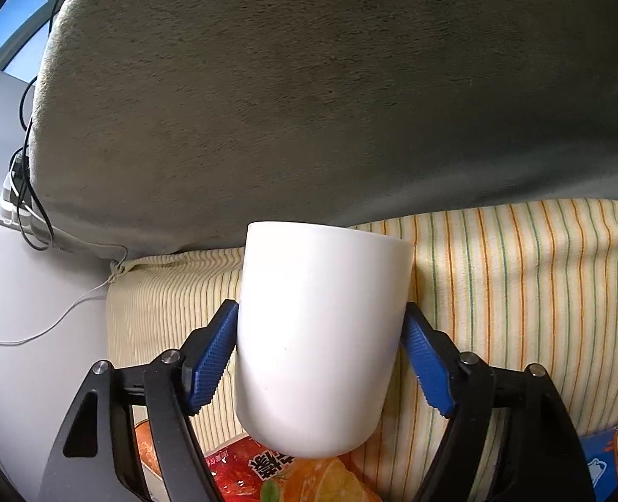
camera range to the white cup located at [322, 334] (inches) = 2.9
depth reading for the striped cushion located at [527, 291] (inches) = 3.3
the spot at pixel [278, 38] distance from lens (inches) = 2.7
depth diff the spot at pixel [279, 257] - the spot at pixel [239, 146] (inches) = -2.1
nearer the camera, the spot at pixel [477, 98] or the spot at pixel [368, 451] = spot at pixel [477, 98]
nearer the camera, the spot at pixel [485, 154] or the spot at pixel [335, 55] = spot at pixel [335, 55]
